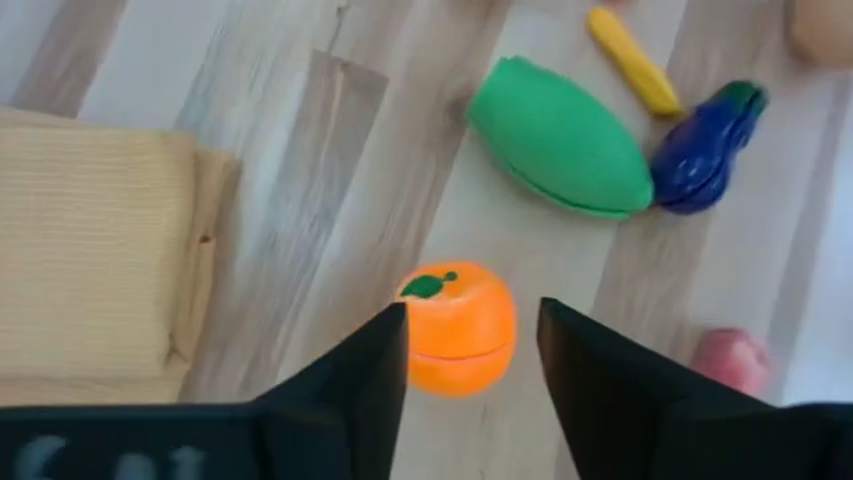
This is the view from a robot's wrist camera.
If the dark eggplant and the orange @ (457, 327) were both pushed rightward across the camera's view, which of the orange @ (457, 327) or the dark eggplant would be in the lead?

the dark eggplant

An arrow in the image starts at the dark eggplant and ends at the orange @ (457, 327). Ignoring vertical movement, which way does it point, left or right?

left

